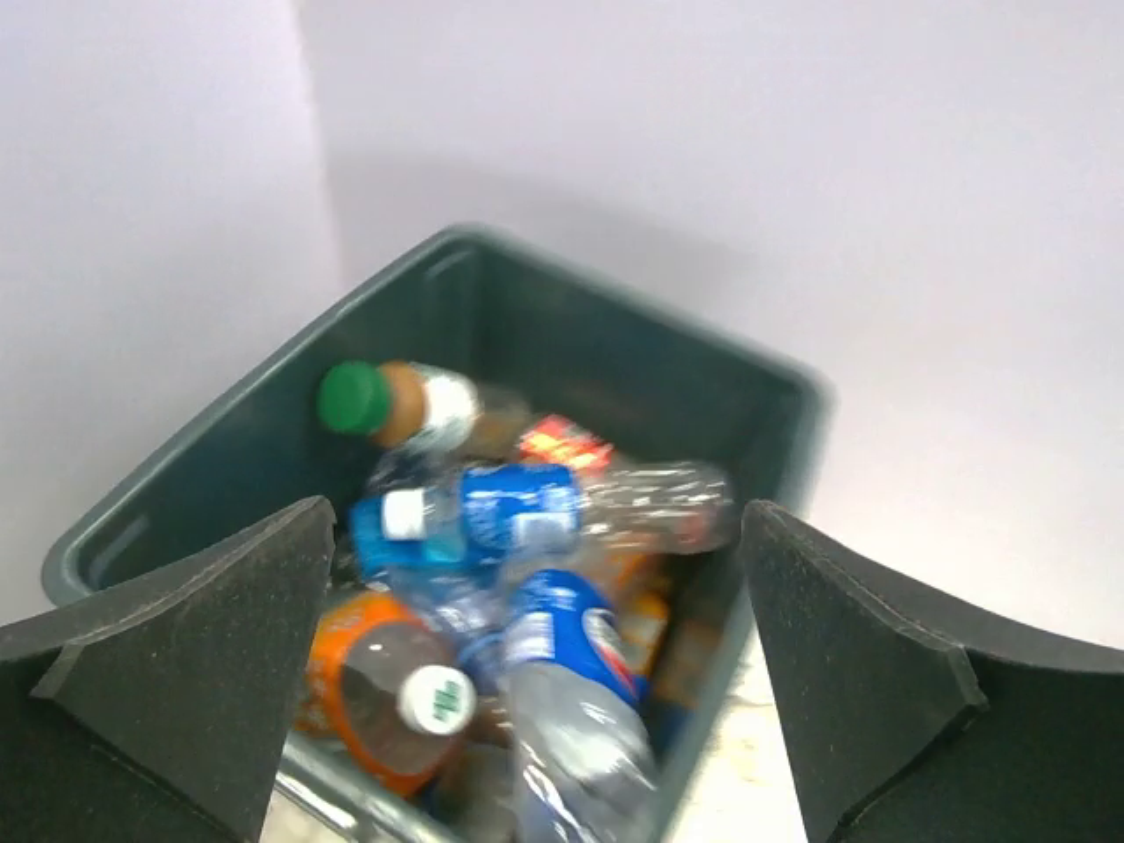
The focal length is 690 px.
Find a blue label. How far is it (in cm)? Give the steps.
Location: (517, 508)
Opposite edges: (462, 509), (578, 509)
Apparent size = 578 - 462 = 116 px
Actual size: about 6.9 cm
Depth = focal length * actual size / apparent size = 690 * 6.9 / 116 = 41.0 cm
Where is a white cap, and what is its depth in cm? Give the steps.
Location: (434, 694)
Opposite edges: (397, 699), (475, 699)
Apparent size = 475 - 397 = 78 px
Actual size: about 3.6 cm
Depth = focal length * actual size / apparent size = 690 * 3.6 / 78 = 31.8 cm
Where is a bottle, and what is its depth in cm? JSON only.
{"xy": [583, 756], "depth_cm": 24.7}
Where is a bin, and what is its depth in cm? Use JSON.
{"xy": [475, 306], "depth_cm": 49.3}
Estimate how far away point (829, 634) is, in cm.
10.0
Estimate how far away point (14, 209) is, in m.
0.338
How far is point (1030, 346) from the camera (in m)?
0.472
